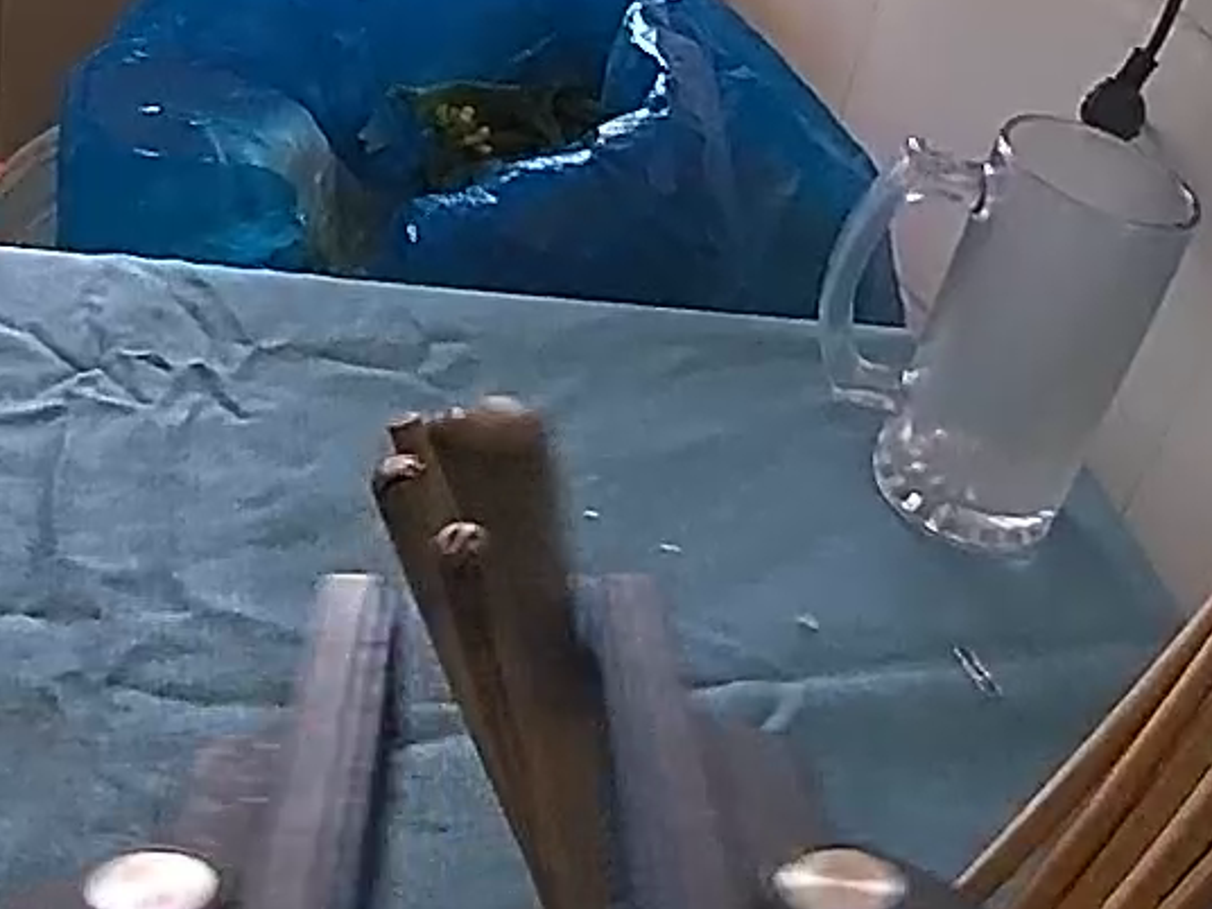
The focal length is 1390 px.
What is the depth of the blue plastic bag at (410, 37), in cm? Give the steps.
Real span ≈ 37.9 cm
Opposite edges: (132, 10), (793, 75)
Apparent span = sqrt((793 - 132)^2 + (75 - 10)^2) = 664 px
Depth = focal length * real span / apparent span = 1390 * 37.9 / 664 = 79.3 cm
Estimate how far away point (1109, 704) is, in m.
0.441
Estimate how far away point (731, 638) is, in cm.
44.3
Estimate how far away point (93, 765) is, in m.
0.351
